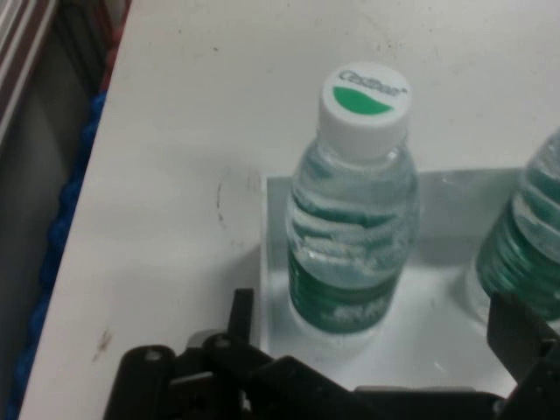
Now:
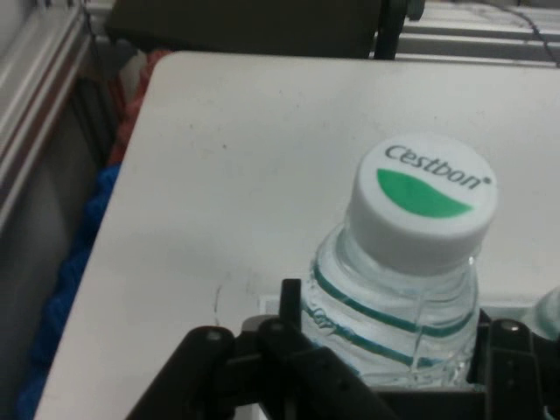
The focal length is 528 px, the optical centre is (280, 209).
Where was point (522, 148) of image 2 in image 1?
[521, 33]
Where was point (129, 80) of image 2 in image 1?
[115, 3]
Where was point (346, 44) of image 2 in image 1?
out of view
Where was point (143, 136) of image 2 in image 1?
[132, 44]
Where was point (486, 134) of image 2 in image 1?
[483, 22]
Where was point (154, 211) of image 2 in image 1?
[149, 116]
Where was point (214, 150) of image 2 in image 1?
[205, 53]
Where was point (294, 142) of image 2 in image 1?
[287, 41]
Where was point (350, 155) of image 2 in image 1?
[345, 50]
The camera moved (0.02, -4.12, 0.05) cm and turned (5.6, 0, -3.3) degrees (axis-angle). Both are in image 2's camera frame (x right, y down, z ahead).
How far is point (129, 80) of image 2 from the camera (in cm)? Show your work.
In image 1: (115, 3)
Lens distortion: small
With the camera's turn undone = (115, 3) rotated by (-5.6, 0, 3.3) degrees = (131, 52)
Parallax in y = 52 - 80 = -28 px
Pixels from centre = 52 - 209 = -157 px
Depth = (focal length × move down - pixels from centre × move ahead) / parallax = (528 × (-4.12) - (-157) × 0.05) / (-28) = (-2175.36 - (-7.85)) / (-28) = -2167.51 / (-28) = 77.4 cm
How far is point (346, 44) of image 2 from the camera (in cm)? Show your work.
In image 1: out of view, so can't triangulate
Depth ≈ 60.5 cm
